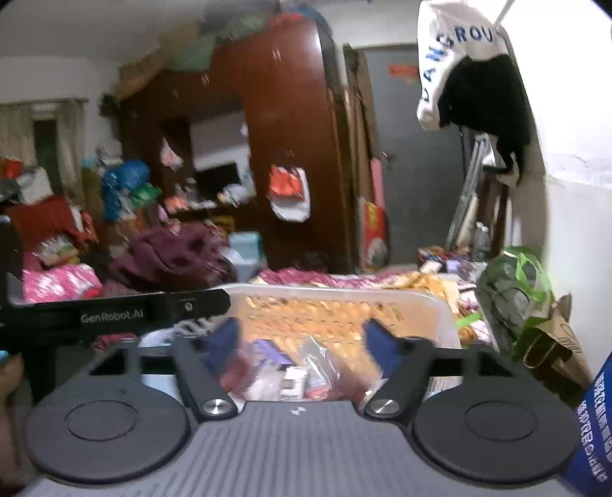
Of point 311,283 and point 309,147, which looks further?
point 309,147

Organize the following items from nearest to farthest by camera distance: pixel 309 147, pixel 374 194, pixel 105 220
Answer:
pixel 309 147 → pixel 374 194 → pixel 105 220

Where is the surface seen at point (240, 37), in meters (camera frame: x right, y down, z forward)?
(-0.581, -2.038, 2.048)

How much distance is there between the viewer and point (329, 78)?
208.7 centimetres

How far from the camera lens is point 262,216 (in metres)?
2.59

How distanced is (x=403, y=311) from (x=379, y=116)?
2416mm

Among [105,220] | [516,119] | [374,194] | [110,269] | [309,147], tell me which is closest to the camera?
[516,119]

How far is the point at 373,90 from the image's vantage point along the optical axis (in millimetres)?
2189

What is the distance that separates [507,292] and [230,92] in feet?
8.56

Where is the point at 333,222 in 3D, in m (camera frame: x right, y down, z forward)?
(0.255, -0.277, 2.379)

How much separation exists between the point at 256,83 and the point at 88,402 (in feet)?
8.77

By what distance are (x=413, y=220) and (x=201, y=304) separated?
8.336ft

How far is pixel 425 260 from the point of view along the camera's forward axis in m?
1.48

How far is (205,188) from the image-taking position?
3.00 m

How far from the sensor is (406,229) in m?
2.50

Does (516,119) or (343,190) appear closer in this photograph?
(516,119)

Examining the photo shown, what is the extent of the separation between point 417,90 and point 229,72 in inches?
67.76

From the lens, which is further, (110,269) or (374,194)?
(374,194)

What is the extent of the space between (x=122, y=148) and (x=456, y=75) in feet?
12.16

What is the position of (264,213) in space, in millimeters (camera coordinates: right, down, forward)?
(-354, -378, 2574)

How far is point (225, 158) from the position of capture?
10.006 feet

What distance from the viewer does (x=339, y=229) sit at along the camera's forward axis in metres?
2.38

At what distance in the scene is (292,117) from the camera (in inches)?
86.61
